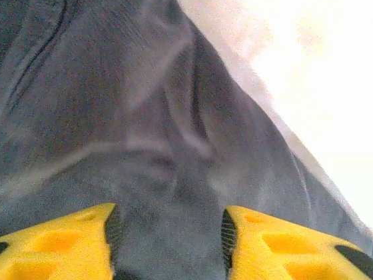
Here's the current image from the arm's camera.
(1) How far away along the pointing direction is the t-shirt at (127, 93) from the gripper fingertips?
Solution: About 3.8 centimeters
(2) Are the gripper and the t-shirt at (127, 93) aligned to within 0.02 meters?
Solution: No
